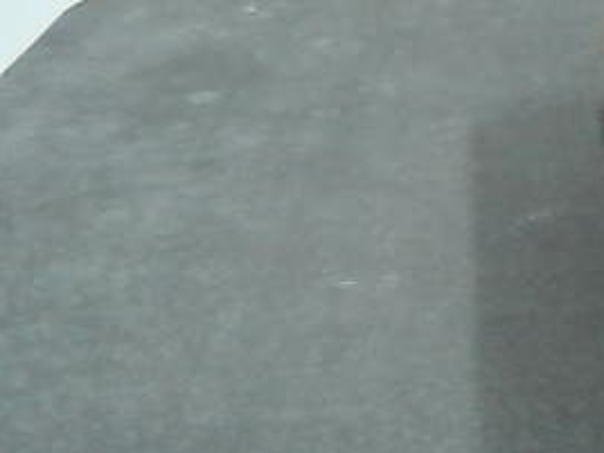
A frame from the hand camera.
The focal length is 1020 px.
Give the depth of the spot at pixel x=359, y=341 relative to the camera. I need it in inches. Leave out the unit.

13.4

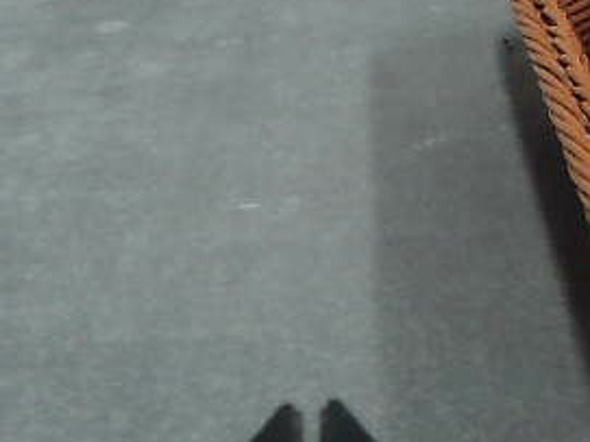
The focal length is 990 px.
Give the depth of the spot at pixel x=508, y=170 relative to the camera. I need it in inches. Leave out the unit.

14.7

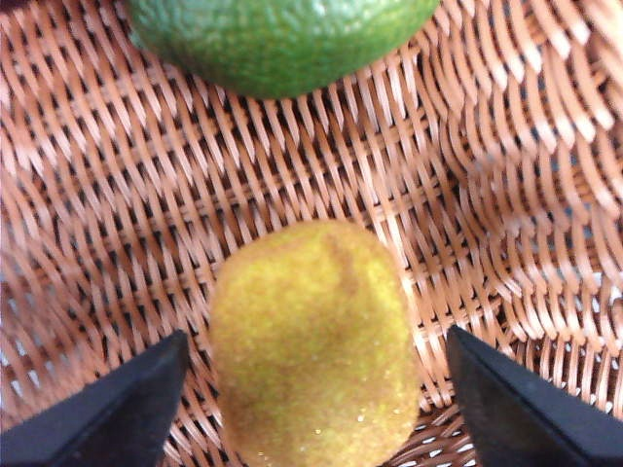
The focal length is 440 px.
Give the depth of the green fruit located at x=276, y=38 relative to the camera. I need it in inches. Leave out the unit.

4.0

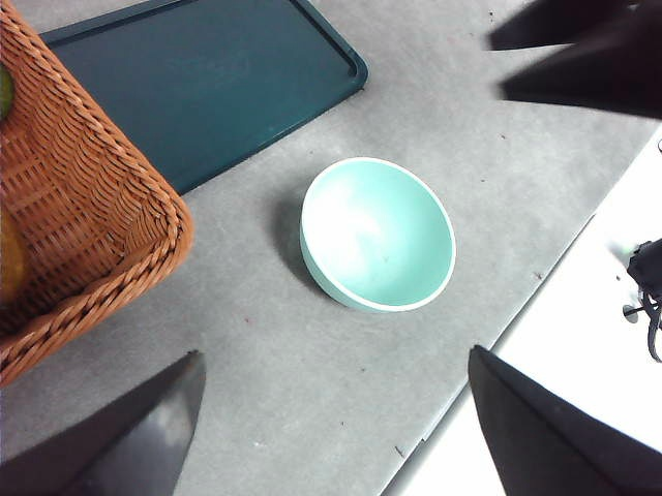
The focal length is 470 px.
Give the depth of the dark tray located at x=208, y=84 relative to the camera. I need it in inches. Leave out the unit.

15.6

